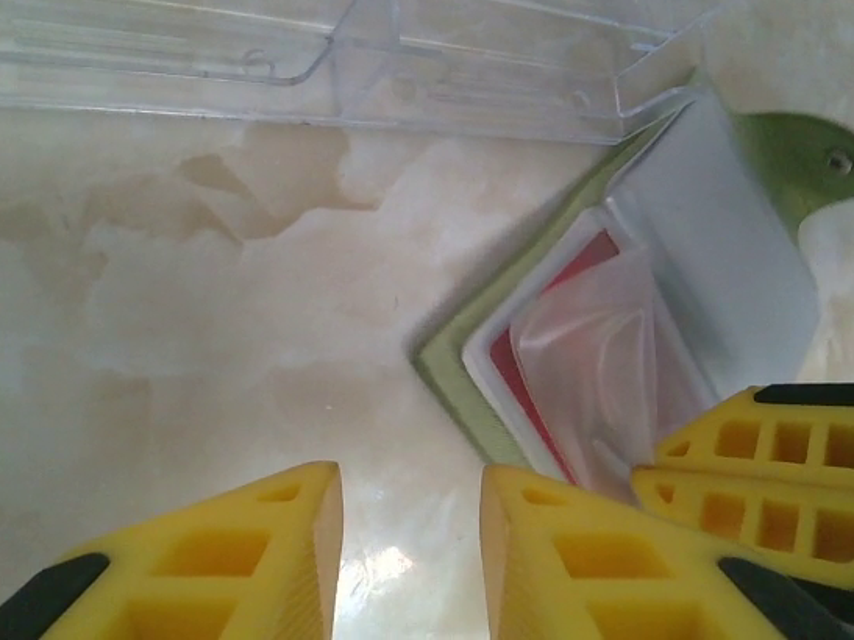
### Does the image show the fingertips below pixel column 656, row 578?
No.

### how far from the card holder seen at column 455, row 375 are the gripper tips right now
Distance is 6.3 cm.

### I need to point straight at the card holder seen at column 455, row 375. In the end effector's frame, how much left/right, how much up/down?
Move 1.1 cm right and 2.0 cm down.

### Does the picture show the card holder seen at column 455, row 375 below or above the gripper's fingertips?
The card holder seen at column 455, row 375 appears above the gripper's fingertips in the picture.

